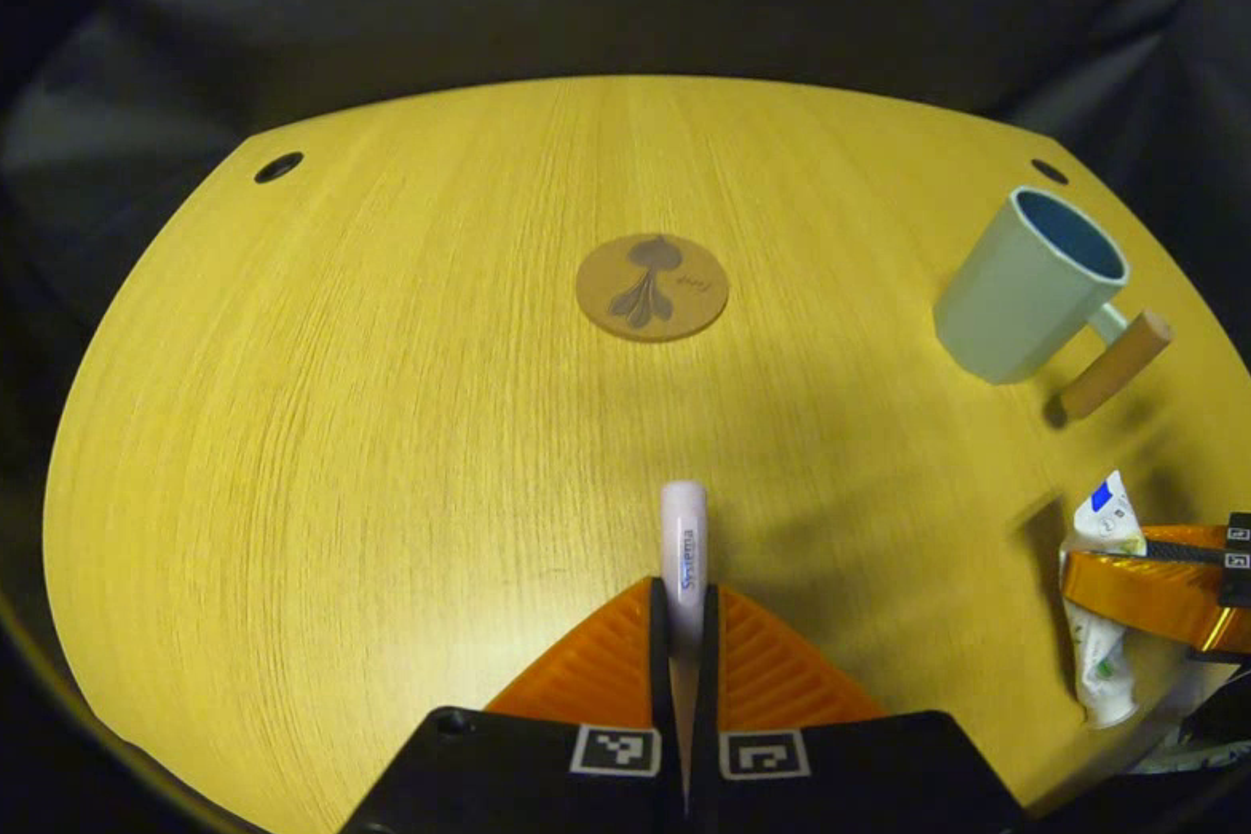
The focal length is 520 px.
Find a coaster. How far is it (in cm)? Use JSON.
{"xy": [653, 283], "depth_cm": 28.9}
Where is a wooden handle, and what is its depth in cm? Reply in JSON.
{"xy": [1135, 346], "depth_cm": 17.4}
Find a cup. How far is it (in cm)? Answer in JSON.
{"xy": [1044, 275], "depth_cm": 19.4}
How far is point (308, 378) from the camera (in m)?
0.22
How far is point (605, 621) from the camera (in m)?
0.12
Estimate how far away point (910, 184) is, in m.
0.41
